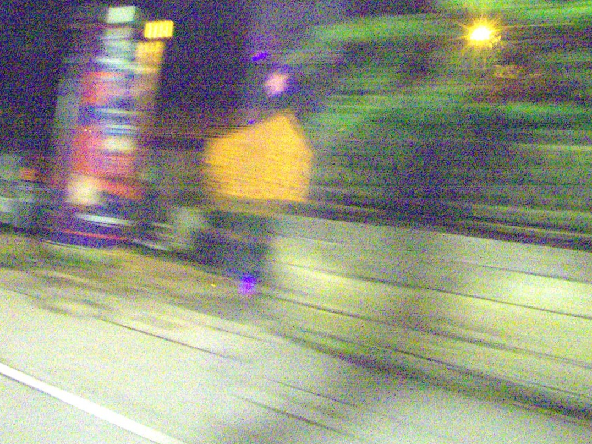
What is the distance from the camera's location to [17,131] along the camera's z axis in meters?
17.4

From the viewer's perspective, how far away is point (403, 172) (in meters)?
6.01

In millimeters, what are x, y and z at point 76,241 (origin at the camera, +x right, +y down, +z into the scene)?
(-3565, 315, 8506)

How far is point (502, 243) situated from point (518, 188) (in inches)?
28.6

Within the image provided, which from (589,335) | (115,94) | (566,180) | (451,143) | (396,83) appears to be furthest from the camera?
(115,94)

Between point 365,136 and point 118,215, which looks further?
point 118,215

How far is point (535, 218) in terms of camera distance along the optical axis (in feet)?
17.1

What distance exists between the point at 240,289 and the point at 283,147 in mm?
6305

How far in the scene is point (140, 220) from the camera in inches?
570

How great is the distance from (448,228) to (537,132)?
116 centimetres

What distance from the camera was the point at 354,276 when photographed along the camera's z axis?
5.70 meters

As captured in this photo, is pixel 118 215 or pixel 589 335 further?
pixel 118 215

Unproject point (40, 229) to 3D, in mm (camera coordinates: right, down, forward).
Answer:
(-6346, 178, 12953)

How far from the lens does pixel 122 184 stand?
348 inches

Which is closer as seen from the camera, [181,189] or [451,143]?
[451,143]

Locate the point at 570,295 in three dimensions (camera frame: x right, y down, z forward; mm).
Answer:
(2312, 596, 4926)

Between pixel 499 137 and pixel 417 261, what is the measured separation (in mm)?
1465

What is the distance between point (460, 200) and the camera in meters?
6.03

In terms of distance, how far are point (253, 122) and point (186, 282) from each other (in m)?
7.27

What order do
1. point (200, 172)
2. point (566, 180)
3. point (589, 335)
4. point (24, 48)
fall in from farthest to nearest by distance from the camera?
1. point (24, 48)
2. point (200, 172)
3. point (566, 180)
4. point (589, 335)

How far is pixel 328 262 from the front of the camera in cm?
584

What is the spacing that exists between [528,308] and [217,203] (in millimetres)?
9046

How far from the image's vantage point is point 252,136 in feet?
49.9
